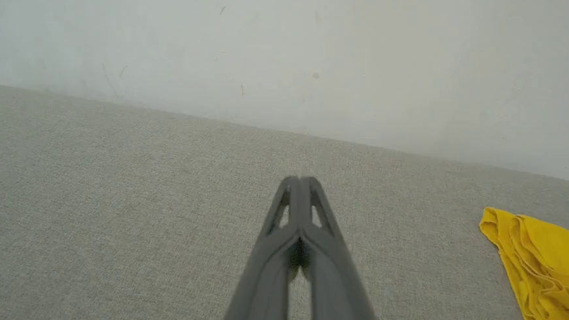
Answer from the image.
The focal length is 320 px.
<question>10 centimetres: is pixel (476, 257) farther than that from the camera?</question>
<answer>yes</answer>
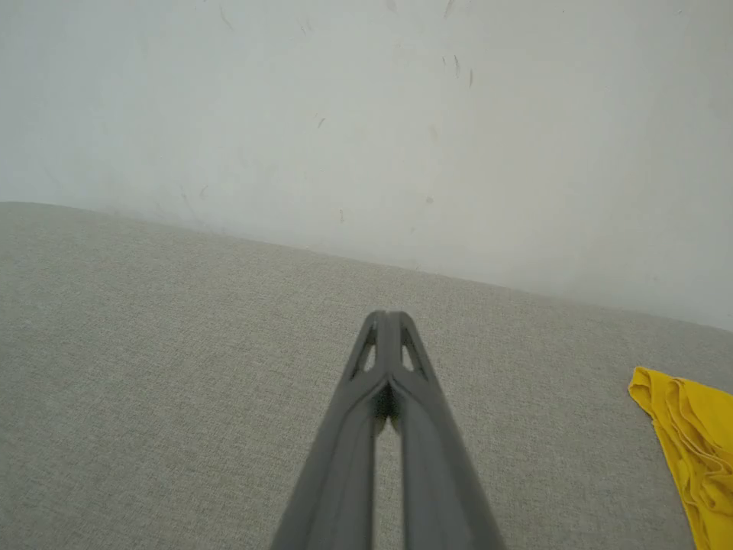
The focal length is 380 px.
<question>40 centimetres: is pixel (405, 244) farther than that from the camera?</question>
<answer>yes</answer>
